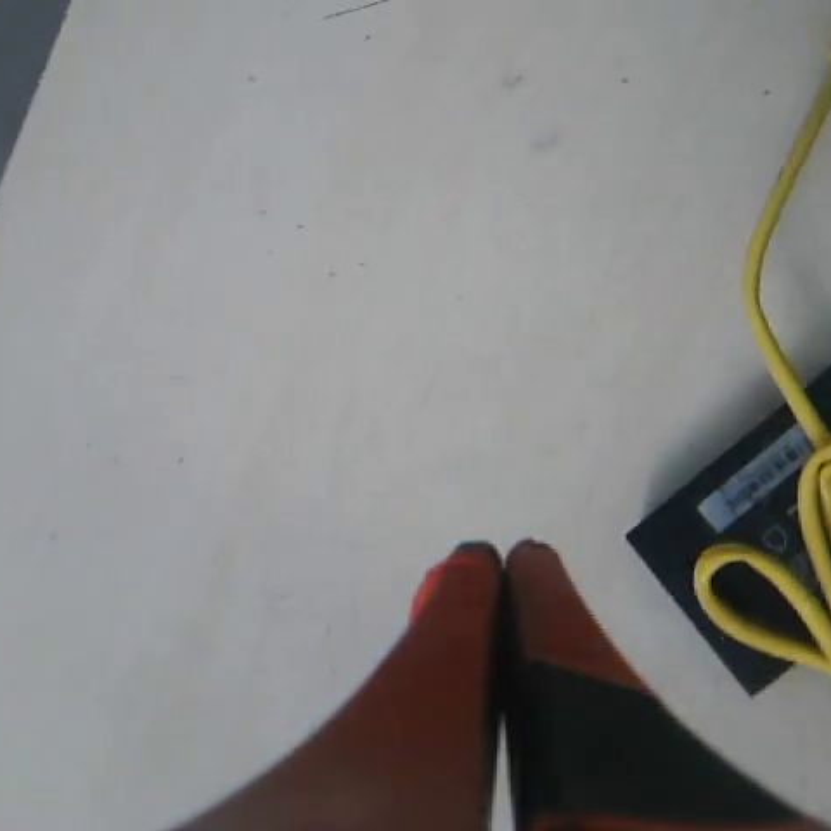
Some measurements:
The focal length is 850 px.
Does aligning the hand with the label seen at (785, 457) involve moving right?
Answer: yes
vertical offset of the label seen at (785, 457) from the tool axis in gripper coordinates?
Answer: down: 2.9 centimeters
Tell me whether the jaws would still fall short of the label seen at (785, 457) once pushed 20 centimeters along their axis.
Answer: no
